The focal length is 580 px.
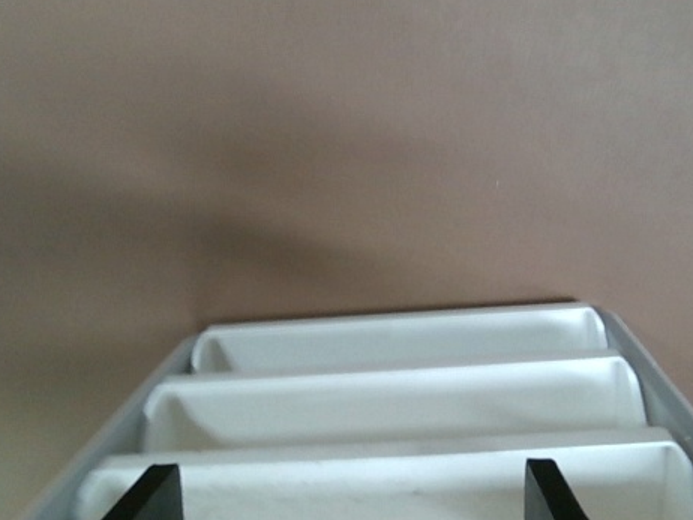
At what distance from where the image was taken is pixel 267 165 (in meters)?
0.364

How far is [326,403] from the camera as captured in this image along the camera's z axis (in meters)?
0.317

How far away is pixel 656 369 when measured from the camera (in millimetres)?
279

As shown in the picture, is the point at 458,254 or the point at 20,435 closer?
the point at 458,254

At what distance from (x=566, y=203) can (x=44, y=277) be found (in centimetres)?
34.8

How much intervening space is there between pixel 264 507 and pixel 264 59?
24.2 cm

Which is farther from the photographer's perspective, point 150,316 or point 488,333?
point 150,316

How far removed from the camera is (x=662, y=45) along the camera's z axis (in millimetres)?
313

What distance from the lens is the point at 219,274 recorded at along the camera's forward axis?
393 mm

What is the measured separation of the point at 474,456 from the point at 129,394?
0.940 ft

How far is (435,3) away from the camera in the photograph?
0.322 m

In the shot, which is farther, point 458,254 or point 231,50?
point 458,254

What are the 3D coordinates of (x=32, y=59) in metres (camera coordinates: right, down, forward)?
(-0.187, -0.121, 0.360)

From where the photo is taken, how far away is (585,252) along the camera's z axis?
35.8 cm

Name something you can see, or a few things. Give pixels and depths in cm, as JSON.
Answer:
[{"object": "drawer", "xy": [389, 480], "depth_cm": 24.4}]

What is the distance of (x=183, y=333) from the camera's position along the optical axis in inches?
16.15

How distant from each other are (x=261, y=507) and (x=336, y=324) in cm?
14.4

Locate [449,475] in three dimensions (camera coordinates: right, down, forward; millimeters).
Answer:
(43, 90, 239)
